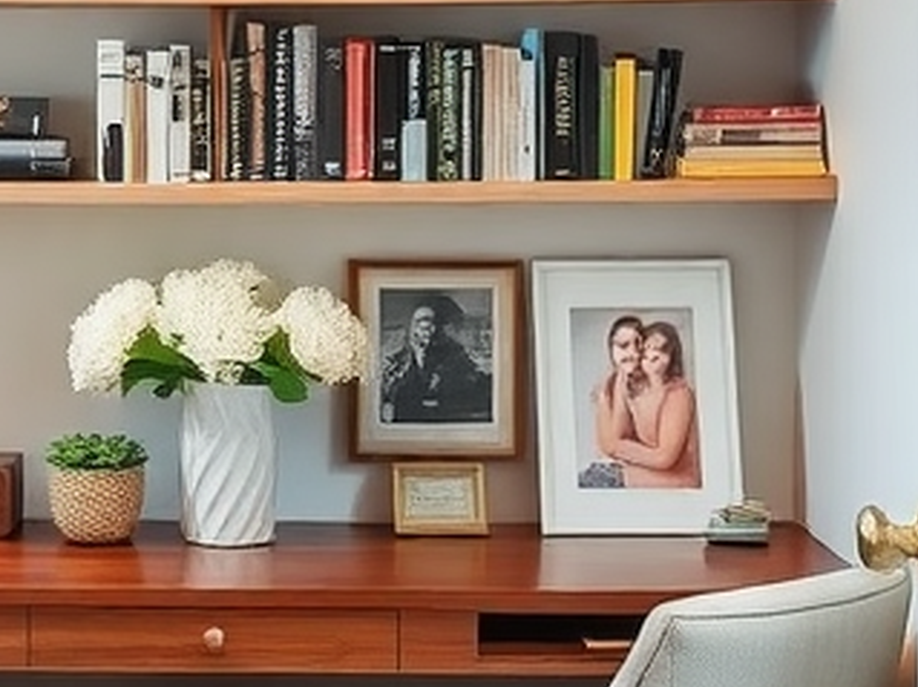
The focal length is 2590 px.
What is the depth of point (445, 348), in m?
3.908
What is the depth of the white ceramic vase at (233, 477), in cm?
370.9
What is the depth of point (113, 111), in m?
3.746
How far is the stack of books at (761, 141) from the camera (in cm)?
365.2
